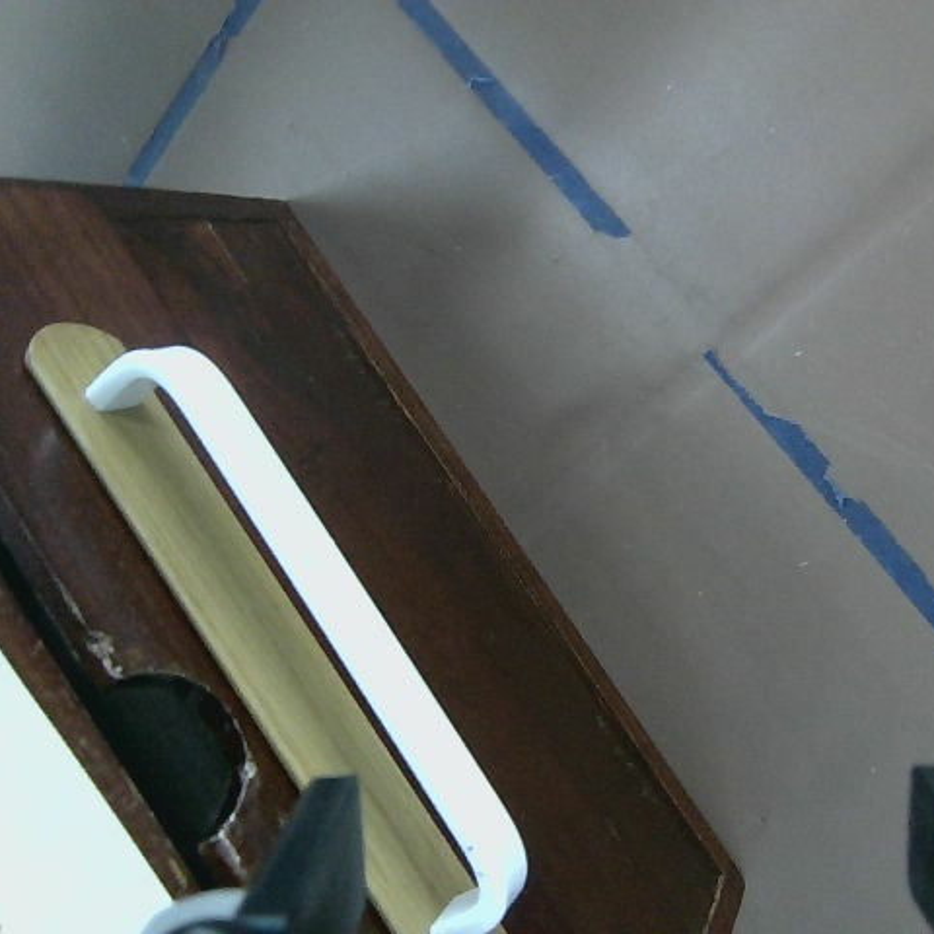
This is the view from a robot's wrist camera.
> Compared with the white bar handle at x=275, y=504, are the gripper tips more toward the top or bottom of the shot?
Bottom
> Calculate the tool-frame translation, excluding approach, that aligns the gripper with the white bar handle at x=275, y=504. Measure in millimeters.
Left by 80mm, then up by 45mm
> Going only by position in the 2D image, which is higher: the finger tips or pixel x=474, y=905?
The finger tips
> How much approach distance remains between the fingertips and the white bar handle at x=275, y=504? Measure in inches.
Approximately 2.3in
